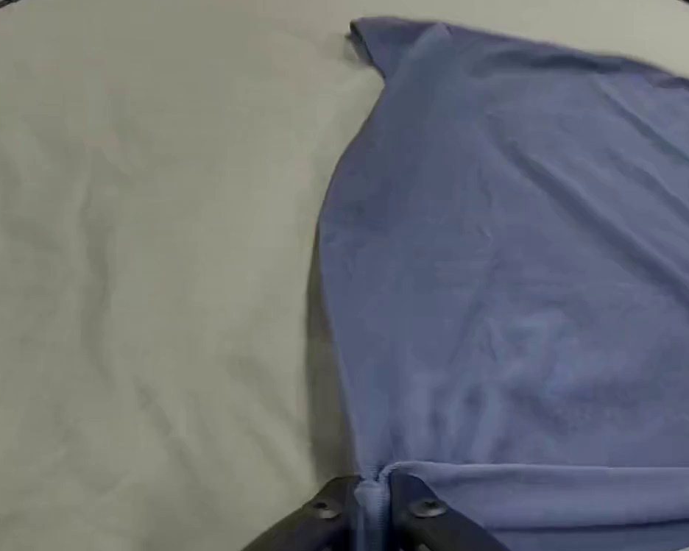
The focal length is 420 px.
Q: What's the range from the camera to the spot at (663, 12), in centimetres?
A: 61.1 cm
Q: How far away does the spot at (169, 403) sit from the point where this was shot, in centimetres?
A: 16.5 cm
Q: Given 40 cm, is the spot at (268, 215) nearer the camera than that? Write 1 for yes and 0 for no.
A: 1
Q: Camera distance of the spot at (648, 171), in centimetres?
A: 25.9 cm
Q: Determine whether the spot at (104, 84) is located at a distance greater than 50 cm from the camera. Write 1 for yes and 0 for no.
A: 0
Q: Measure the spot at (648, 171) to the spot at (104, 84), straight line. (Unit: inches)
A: 18.1 in
